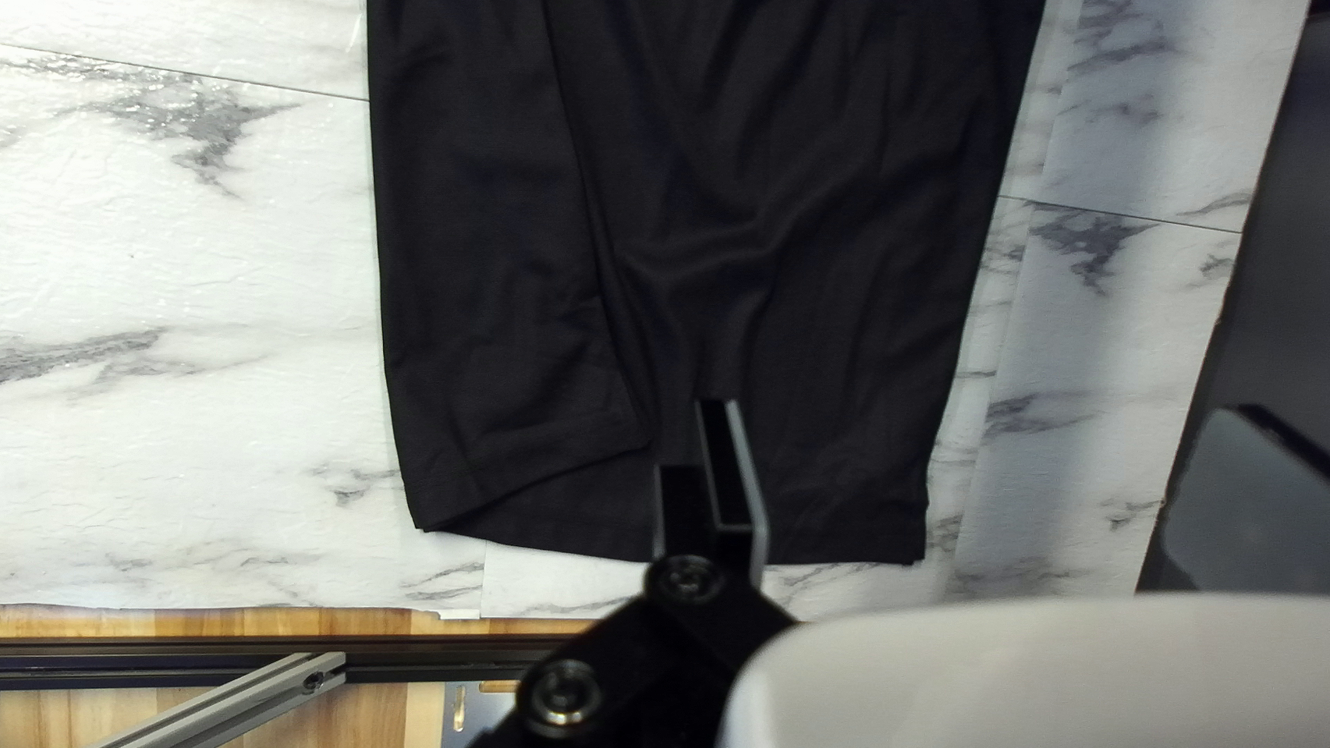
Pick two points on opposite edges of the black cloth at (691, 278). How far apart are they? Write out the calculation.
Physical span ≈ 33.9 cm
Endpoints: (382, 278), (973, 278)
Span in pixels = 973 - 382 = 591 px
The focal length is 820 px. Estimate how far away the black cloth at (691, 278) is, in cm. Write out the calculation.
Distance = focal length · physical span / span in pixels = 820 · 33.9 / 591 = 47.0 cm
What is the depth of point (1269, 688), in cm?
7.1
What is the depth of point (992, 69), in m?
0.457
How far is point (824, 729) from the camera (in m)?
0.070
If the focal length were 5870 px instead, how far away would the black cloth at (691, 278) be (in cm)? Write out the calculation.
Distance = focal length · physical span / span in pixels = 5870 · 33.9 / 591 = 336.7 cm
